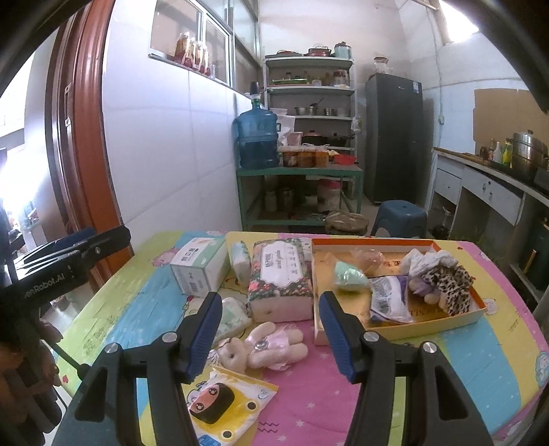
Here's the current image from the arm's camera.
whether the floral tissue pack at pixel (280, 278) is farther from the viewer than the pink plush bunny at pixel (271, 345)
Yep.
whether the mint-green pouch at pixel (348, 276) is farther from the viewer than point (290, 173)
Nope.
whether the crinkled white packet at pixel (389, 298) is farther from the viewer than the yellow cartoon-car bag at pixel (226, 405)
Yep.
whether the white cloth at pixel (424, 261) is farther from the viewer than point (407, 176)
Nope.
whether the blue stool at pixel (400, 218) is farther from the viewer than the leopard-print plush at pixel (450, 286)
Yep.
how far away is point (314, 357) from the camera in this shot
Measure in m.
About 0.225 m.
